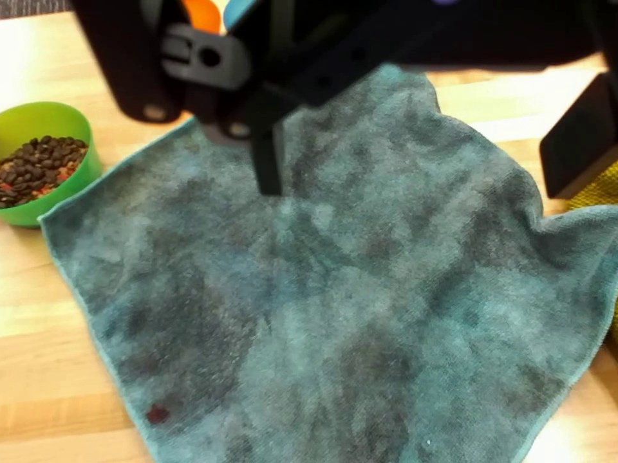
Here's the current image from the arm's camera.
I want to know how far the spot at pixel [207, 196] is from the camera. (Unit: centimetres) 35.4
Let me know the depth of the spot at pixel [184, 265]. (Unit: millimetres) 333
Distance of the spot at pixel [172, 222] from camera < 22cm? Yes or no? no
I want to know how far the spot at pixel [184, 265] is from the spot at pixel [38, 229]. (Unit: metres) 0.126
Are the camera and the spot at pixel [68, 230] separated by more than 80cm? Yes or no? no
